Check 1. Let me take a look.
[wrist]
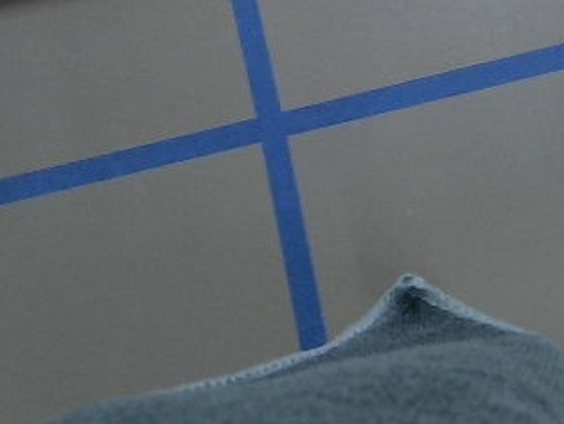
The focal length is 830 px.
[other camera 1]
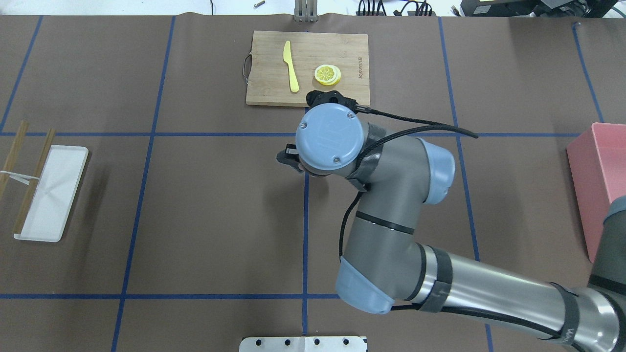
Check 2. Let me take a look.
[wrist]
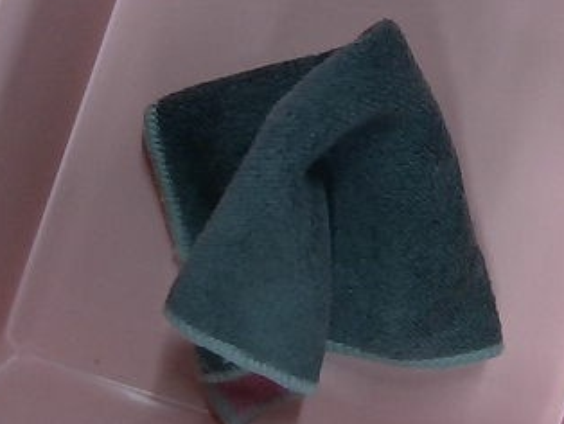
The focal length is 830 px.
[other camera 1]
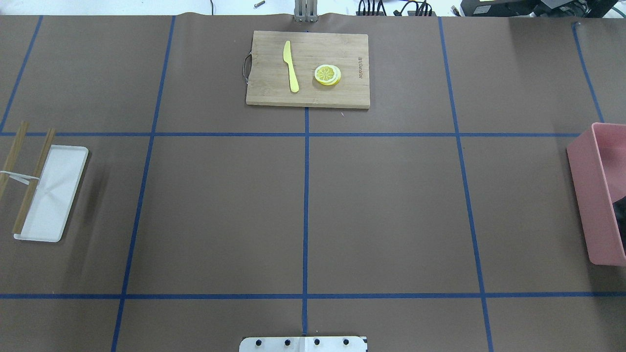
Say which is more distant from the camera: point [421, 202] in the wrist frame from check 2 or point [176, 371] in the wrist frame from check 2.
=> point [176, 371] in the wrist frame from check 2
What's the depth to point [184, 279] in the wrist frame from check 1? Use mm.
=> 310
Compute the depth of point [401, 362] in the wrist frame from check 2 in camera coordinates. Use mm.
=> 312
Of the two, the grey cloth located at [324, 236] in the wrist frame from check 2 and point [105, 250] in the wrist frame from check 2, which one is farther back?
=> point [105, 250] in the wrist frame from check 2
